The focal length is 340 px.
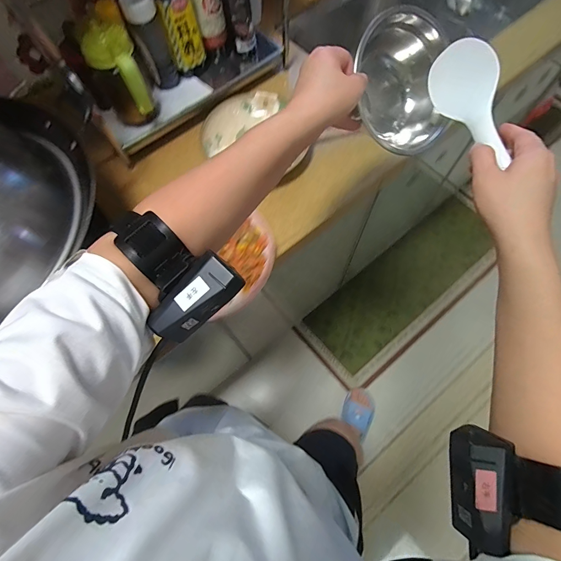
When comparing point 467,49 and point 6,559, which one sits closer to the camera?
point 6,559

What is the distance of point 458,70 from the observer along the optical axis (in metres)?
0.352

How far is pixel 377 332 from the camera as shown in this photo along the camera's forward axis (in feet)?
4.346

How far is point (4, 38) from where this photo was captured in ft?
1.856

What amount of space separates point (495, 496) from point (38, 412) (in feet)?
0.862

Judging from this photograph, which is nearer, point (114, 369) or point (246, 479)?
point (114, 369)

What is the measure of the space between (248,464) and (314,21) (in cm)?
101.7

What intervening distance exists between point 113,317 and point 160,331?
0.035 metres

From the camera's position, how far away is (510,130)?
0.322 metres

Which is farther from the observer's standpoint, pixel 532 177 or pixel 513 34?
pixel 513 34

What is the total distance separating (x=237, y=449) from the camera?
0.293 m

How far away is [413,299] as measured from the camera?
4.541 feet

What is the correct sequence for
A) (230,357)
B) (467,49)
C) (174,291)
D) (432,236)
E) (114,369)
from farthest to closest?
1. (432,236)
2. (230,357)
3. (467,49)
4. (174,291)
5. (114,369)

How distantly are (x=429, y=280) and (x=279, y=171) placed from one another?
1322 mm

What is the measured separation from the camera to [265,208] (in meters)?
0.594

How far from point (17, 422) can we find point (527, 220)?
1.145 feet

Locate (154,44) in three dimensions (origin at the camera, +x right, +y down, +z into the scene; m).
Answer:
(-0.226, -0.423, 0.589)

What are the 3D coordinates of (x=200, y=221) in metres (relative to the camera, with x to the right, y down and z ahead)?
(-0.060, -0.044, 0.250)

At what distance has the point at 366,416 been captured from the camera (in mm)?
1144

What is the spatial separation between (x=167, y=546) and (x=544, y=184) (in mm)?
353

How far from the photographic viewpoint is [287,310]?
125.0 cm

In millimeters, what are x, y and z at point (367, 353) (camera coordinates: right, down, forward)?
(332, 278, 1298)

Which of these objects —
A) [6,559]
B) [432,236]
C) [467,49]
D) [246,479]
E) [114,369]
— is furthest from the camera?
[432,236]
